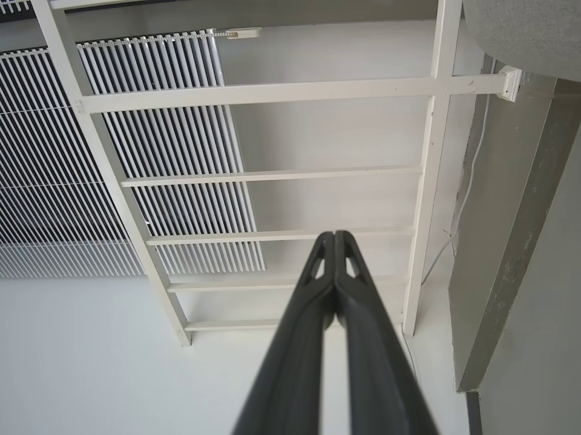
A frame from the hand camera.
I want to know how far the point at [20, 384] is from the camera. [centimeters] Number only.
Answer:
125.5
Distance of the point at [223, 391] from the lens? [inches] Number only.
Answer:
44.5
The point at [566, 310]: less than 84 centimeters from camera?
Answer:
Yes
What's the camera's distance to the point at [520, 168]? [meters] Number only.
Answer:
0.592
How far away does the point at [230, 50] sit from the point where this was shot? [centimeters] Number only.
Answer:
88.4
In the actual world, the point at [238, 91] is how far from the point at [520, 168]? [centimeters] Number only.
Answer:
66.2
